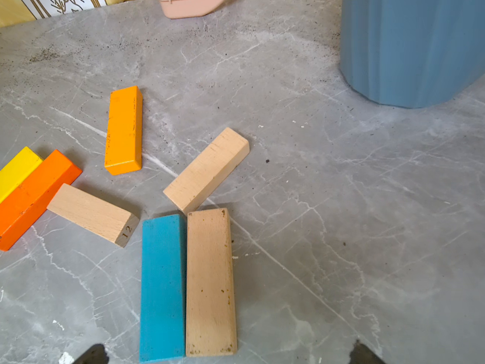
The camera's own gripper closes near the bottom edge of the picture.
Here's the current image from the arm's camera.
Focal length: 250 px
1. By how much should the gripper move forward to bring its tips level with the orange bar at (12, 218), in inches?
4.9
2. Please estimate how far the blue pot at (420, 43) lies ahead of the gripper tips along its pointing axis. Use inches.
4.7
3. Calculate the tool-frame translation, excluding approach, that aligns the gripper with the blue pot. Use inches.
right 4.7, up 4.3
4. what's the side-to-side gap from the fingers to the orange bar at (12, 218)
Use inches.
left 7.1
